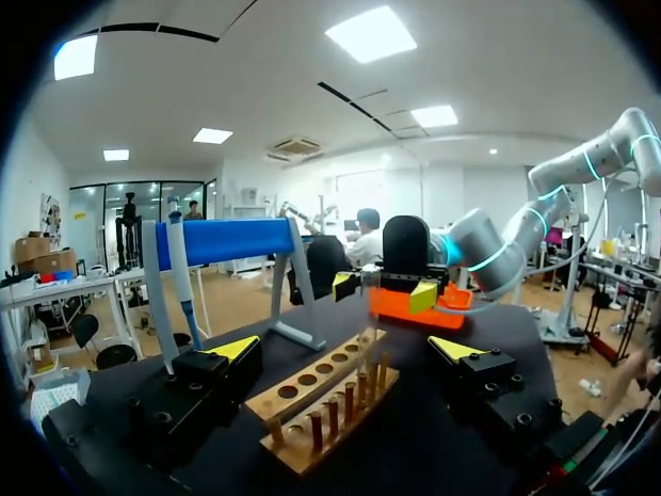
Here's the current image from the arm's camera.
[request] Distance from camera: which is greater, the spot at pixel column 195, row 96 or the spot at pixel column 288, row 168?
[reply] the spot at pixel column 288, row 168
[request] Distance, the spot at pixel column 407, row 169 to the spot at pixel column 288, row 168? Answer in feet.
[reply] 9.7 ft
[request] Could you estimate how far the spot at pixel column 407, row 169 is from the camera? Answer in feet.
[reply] 16.8 ft
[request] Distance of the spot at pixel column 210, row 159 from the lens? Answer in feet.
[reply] 14.2 ft
